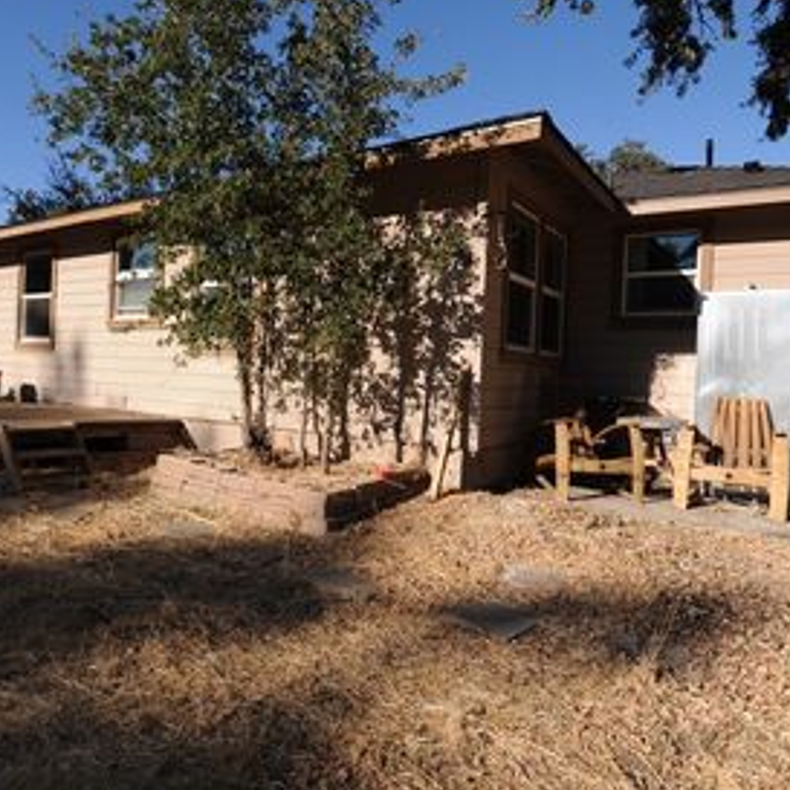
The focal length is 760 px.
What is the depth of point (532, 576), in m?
4.54
